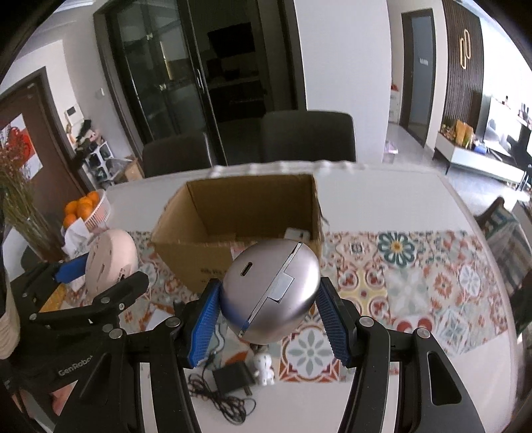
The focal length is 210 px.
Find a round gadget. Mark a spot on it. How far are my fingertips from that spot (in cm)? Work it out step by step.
Where the fingertips would meet: pixel (270, 286), depth ≈ 12.9 cm
Round gadget: pixel (268, 292), depth ≈ 9.5 cm
Ahead = object depth - fingertip depth = 9.5 - 12.9 = -3.4 cm
Right of the fingertips ≈ -0.1 cm
Down from the fingertips ≈ -0.7 cm
Total distance = √(ahead² + right² + down²) = √((-3.4)² + (-0.1)² + (-0.7)²) = 3.5 cm
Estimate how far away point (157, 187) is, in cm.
67.4
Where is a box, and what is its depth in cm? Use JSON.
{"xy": [211, 218], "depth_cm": 41.2}
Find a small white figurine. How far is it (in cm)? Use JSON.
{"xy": [265, 375], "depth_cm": 23.7}
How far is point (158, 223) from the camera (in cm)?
28.5
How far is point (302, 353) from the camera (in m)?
0.270
